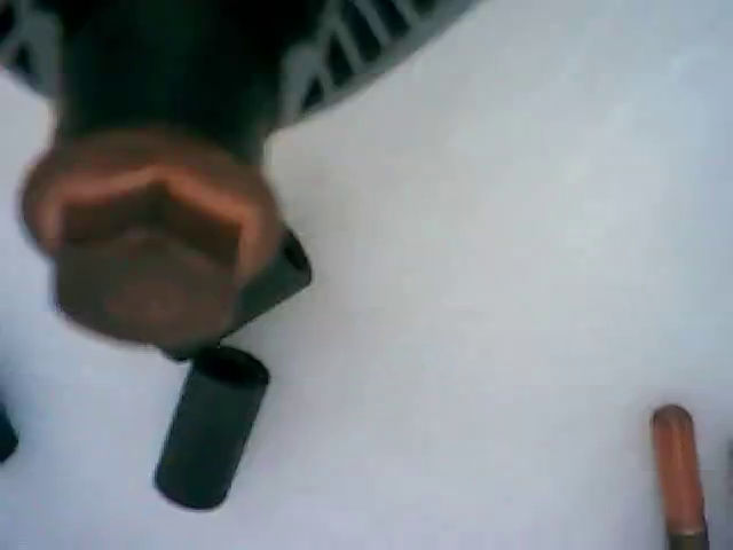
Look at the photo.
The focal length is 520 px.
**How distant is the spot at pixel (54, 367) from the spot at pixel (206, 472)? Measure in centimetres. Tell me briefly.**
9.5 cm or so.

**the depth at the spot at pixel (41, 368)? Measure in centimetres. Answer in a sentence.**
I'd say 24.5 cm.

**Camera distance of the spot at pixel (719, 502)? Measure in centimetres. Answer in a sentence.**
I'd estimate 22.6 cm.

**Tell me the distance from the viewpoint to the spot at pixel (726, 524). Measure in centimetres. Answer in a sentence.**
The camera is 22.2 cm from the spot at pixel (726, 524).

